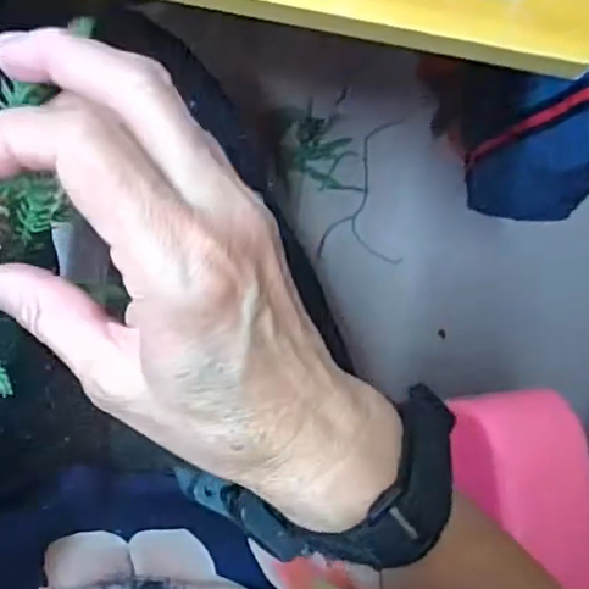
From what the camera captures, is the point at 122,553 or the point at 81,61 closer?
the point at 81,61

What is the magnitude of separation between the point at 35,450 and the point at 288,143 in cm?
62.2

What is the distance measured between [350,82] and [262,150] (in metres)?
0.148

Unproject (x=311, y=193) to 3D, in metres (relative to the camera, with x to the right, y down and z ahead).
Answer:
(0.014, -0.122, 0.929)

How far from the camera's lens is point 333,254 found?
3.018ft

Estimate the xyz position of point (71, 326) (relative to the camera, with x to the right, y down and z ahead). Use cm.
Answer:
(-6.8, 1.0, 20.4)

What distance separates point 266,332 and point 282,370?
0.044 feet

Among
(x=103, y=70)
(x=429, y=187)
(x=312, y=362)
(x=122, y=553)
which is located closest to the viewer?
(x=103, y=70)

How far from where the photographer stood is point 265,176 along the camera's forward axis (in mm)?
902

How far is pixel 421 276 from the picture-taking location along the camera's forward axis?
0.942 m

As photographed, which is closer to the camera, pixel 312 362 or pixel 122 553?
pixel 312 362

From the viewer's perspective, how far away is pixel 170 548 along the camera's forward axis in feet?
0.986

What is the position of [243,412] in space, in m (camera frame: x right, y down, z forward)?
(-0.015, 0.034, 0.199)

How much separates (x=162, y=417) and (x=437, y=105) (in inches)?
34.31

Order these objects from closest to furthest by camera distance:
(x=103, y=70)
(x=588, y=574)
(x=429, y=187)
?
(x=103, y=70), (x=588, y=574), (x=429, y=187)

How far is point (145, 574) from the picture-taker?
0.284m

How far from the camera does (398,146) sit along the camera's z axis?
978 millimetres

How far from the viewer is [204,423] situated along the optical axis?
0.650 ft

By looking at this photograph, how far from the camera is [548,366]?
41.22 inches

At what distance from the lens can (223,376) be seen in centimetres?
19.2

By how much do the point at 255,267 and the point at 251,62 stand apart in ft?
2.438

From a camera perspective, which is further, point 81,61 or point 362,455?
point 362,455

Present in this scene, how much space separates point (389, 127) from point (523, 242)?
24.1 cm
